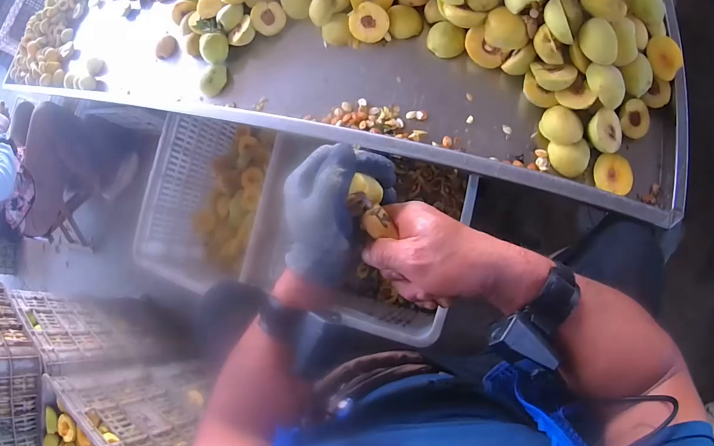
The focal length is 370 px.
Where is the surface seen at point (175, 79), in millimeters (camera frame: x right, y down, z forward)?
(-398, -316, 701)

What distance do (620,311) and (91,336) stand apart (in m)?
1.08

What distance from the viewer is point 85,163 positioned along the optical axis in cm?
114.0

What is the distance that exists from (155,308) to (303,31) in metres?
1.11

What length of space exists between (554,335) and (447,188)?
581 mm

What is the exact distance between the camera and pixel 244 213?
35.81 inches

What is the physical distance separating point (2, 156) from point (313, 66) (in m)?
1.20

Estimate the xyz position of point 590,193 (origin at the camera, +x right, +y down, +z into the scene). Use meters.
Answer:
(0.274, -0.029, 0.367)

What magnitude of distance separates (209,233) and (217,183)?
0.458 ft

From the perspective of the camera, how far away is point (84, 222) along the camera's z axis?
1365 mm

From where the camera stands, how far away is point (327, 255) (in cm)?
32.7

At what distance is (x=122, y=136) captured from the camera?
3.814 feet

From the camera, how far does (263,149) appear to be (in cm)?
92.2

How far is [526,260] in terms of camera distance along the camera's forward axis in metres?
0.29

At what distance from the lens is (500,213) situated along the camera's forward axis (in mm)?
755

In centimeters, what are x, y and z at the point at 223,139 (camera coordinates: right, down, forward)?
(-38.6, -24.0, 99.8)

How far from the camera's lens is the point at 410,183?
866 mm
